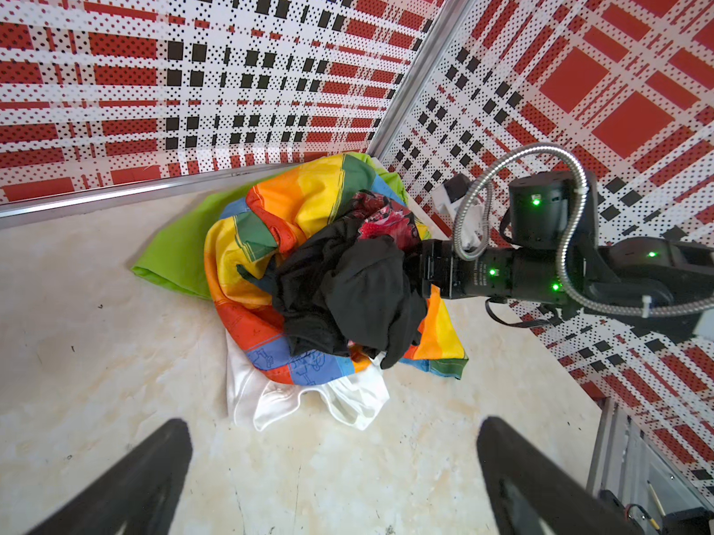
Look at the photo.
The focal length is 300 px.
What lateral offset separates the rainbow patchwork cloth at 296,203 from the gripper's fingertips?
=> left: 40 millimetres
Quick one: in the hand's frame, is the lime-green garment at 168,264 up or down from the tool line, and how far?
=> down: 81 millimetres
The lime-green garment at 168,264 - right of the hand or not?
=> no
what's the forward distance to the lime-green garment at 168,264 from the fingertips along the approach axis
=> ~279 millimetres
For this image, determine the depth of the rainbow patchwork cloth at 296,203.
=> ~380 millimetres
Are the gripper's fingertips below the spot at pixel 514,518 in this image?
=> no
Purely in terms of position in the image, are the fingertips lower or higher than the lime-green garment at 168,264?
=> lower
